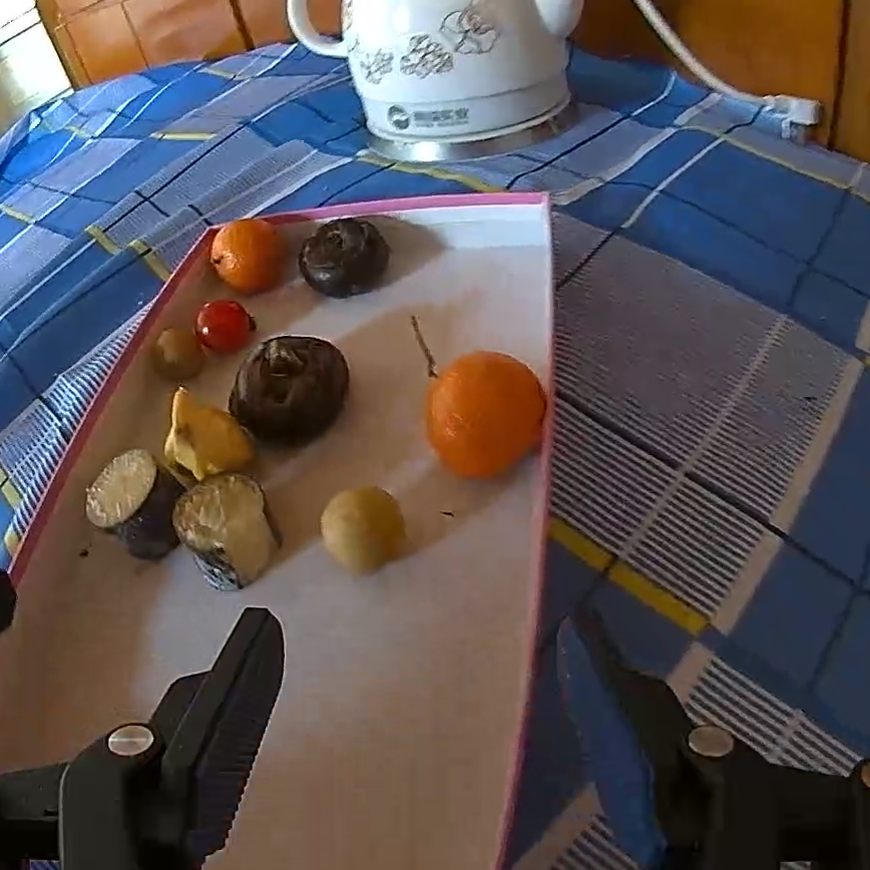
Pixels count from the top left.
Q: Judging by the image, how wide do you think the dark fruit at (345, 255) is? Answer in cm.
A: 4.1 cm, roughly.
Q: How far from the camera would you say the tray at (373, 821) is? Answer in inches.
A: Close to 6.0 in.
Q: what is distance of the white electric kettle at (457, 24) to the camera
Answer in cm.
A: Somewhere near 29.7 cm.
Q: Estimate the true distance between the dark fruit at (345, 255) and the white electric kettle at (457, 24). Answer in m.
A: ~0.169 m
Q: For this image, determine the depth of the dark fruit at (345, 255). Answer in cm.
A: Somewhere near 27.9 cm.
